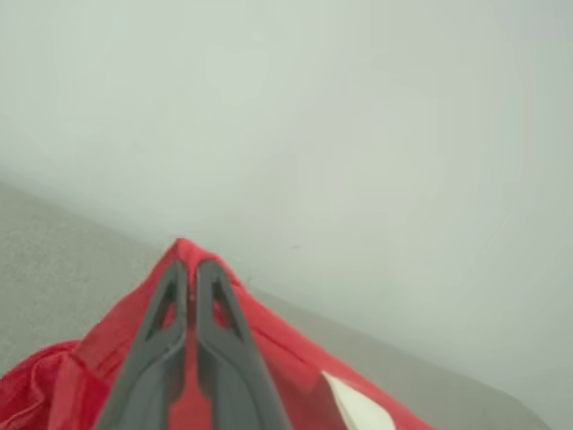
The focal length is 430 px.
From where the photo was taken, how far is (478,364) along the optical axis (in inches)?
34.83

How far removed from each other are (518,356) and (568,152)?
40.8cm

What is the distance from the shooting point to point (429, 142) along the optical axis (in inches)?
24.94

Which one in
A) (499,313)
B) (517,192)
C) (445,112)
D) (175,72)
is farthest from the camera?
(499,313)

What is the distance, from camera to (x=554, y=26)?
0.59 meters

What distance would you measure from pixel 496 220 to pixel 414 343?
0.26 m

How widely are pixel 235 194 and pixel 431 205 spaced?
28.5cm

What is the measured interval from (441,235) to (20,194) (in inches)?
23.39

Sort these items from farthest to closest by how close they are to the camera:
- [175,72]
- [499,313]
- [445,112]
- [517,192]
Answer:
[499,313] → [517,192] → [445,112] → [175,72]

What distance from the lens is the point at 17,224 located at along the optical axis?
0.36m

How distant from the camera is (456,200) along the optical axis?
0.69 metres

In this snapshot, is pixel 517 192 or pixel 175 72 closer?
pixel 175 72

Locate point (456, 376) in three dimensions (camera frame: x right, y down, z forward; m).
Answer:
(0.233, 0.227, 0.655)

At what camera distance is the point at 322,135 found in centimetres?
60.1

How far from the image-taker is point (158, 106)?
1.771 feet

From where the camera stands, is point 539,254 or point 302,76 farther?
point 539,254

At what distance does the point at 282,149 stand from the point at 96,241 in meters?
0.29

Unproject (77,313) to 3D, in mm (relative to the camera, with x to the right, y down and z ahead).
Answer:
(-166, 80, 319)

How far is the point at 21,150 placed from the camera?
1.747 ft

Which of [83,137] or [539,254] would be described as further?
[539,254]

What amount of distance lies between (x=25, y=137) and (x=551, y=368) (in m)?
1.01

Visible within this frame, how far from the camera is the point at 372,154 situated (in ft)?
2.06

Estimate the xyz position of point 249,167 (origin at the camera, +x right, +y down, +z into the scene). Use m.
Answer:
(-0.051, -0.065, 0.604)
